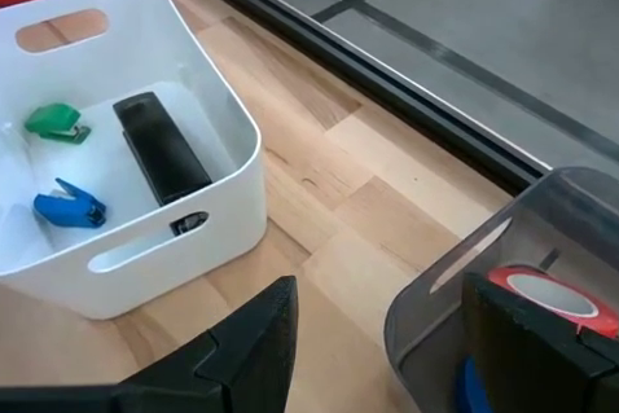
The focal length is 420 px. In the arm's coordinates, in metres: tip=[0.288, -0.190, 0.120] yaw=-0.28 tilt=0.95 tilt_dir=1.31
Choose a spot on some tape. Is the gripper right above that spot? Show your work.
Tape: pixel (530, 282)
Spot straight below the gripper: (376, 404)
Error right in the image ≈ 0.078 m
Error up in the image ≈ 0.050 m
Image right, in the arm's axes = (cos(yaw), sin(yaw)) = (cos(-0.28), sin(-0.28)) = (0.961, -0.276)
Image up, in the arm's axes = (-sin(yaw), cos(yaw)) = (0.276, 0.961)
Move = error right × image right + error up × image up = 0.078 × (0.961, -0.276) + 0.050 × (0.276, 0.961) = (0.089, 0.027) m
Target = tip + move = (0.288, -0.190) + (0.089, 0.027) = (0.377, -0.163) m
Distance to move = √(0.089² + 0.027²) = 0.093 m
Lined up (within 0.02 m)? 0.093 ≥ 0.02, so no
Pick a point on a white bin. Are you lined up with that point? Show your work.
White bin: pixel (96, 269)
Spot straight below the gripper: (376, 404)
Error right in the image ≈ -0.129 m
Error up in the image ≈ 0.048 m
Image right, in the arm's axes = (cos(yaw), sin(yaw)) = (cos(-0.28), sin(-0.28)) = (0.961, -0.276)
Image up, in the arm's axes = (-sin(yaw), cos(yaw)) = (0.276, 0.961)
Move = error right × image right + error up × image up = -0.129 × (0.961, -0.276) + 0.048 × (0.276, 0.961) = (-0.111, 0.082) m
Target = tip + move = (0.288, -0.190) + (-0.111, 0.082) = (0.177, -0.108) m
Distance to move = √((-0.111)² + 0.082²) = 0.138 m
Lined up (within 0.02 m)? 0.138 ≥ 0.02, so no
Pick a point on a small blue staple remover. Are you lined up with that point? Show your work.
Small blue staple remover: pixel (75, 210)
Spot straight below the gripper: (376, 404)
Error right in the image ≈ -0.179 m
Error up in the image ≈ 0.107 m
Image right, in the arm's axes = (cos(yaw), sin(yaw)) = (cos(-0.28), sin(-0.28)) = (0.961, -0.276)
Image up, in the arm's axes = (-sin(yaw), cos(yaw)) = (0.276, 0.961)
Move = error right × image right + error up × image up = -0.179 × (0.961, -0.276) + 0.107 × (0.276, 0.961) = (-0.142, 0.152) m
Target = tip + move = (0.288, -0.190) + (-0.142, 0.152) = (0.146, -0.038) m
Distance to move = √((-0.142)² + 0.152²) = 0.208 m
Lined up (within 0.02 m)? 0.208 ≥ 0.02, so no
